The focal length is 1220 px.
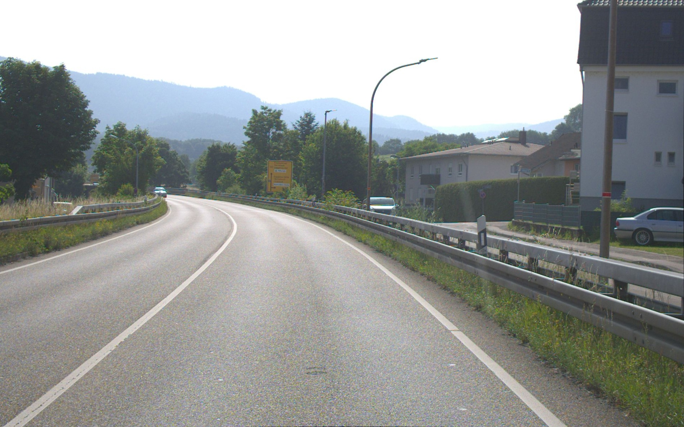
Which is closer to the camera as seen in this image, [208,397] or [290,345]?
[208,397]

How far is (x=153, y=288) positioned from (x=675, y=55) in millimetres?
40749

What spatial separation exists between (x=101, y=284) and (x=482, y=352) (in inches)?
381

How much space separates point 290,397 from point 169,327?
4.79 meters

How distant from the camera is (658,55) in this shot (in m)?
55.1

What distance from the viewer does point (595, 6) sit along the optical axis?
56485mm

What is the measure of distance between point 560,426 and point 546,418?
0.86 feet

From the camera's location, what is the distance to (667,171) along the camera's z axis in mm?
55262

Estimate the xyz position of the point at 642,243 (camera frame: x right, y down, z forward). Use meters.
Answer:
(11.47, 1.29, 46.28)

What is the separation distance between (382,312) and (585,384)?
6.18 m

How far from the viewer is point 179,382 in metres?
10.0

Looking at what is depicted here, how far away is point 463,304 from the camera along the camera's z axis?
17031 millimetres

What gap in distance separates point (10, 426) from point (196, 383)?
2163mm

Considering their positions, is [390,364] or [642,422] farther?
[390,364]

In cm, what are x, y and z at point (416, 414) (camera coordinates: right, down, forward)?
(55, 145, 867)

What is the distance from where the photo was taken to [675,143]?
2172 inches

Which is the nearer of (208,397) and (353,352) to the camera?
(208,397)

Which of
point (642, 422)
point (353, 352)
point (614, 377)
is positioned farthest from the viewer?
point (353, 352)

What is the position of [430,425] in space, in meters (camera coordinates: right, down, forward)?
(0.61, 1.44, 8.16)

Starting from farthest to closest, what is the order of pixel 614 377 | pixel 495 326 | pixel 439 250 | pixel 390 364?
pixel 439 250
pixel 495 326
pixel 390 364
pixel 614 377

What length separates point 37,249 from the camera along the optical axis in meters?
28.0

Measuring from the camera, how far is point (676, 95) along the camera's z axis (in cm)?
5525

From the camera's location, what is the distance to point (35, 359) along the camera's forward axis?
1128 centimetres
